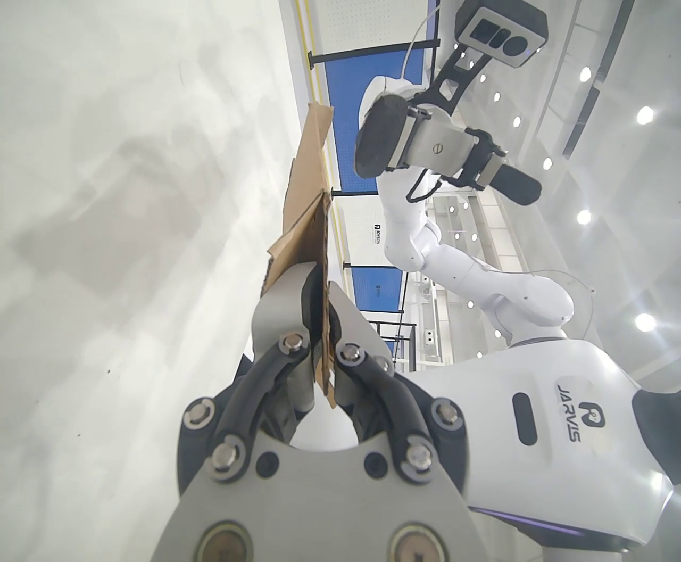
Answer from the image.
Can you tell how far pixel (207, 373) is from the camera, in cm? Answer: Roughly 29.1 centimeters from the viewpoint.
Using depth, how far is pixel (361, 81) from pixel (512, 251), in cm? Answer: Just about 443.9 centimeters.
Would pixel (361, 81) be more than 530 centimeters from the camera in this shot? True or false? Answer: False
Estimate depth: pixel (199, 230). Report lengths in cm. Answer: It's 26.7 centimeters away.
